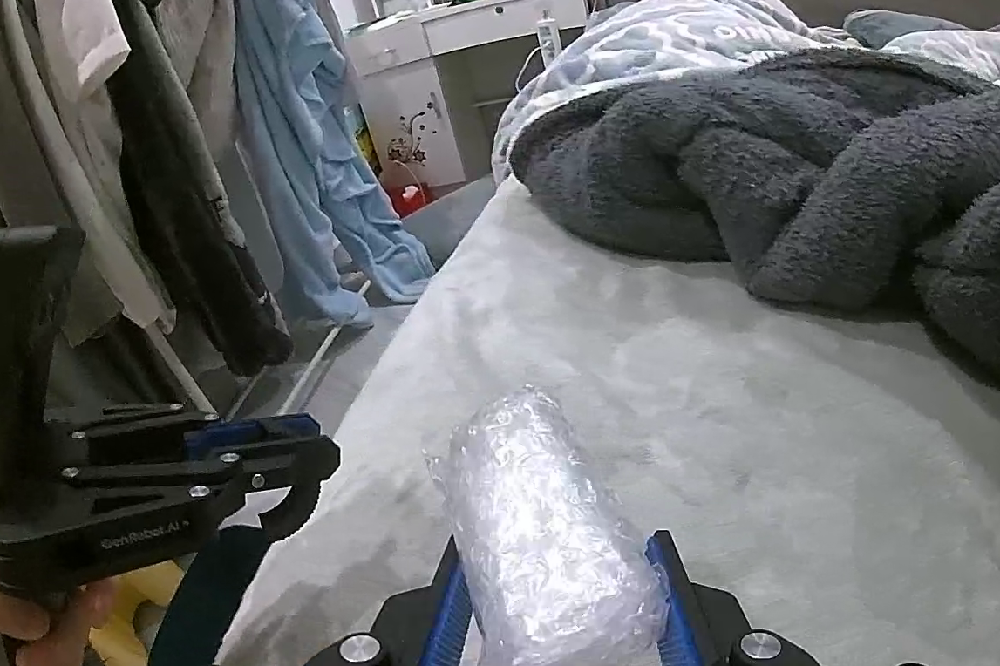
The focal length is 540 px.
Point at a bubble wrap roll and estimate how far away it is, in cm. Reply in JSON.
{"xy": [548, 543], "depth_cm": 9.7}
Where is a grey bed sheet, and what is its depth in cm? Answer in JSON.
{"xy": [779, 430], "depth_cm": 25.3}
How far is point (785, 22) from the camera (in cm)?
88.2
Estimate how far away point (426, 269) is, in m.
1.333
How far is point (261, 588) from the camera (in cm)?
24.3
